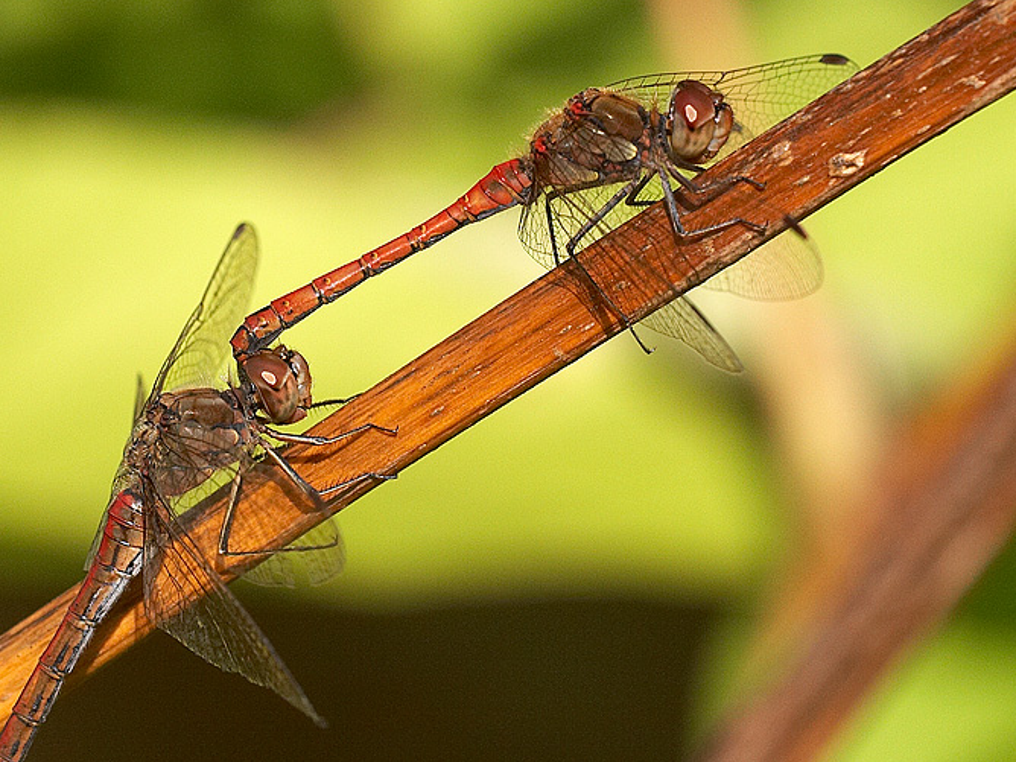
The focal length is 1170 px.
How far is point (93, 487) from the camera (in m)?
0.09
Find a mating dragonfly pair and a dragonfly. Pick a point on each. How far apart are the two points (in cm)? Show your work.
Mating dragonfly pair: at (273, 377), depth ~ 7.8 cm
Dragonfly: at (615, 187), depth ~ 8.5 cm
Difference in the image plane ~ 2.8 cm
Depth difference = 8.5 - 7.8 = 0.7 cm
Distance = sqrt(difference in the image plane**2 + depth difference**2) = sqrt(2.8**2 + 0.7**2) = 2.9 cm
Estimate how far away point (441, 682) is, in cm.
9.7
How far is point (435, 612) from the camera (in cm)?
9.5
